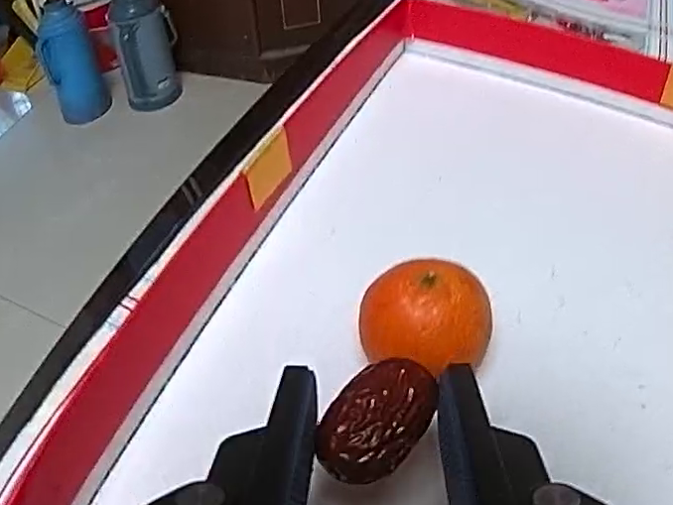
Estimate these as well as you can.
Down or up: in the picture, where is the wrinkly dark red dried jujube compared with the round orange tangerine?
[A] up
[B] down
B
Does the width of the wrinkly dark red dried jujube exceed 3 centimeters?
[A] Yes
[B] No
B
